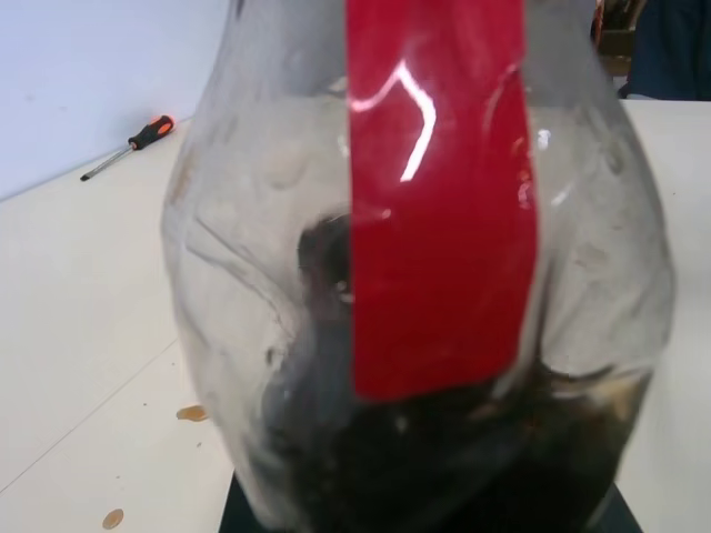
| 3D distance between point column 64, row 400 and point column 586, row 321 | 29.7 centimetres |
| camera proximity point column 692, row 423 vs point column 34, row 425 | point column 692, row 423 |
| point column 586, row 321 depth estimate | 17.9 centimetres |
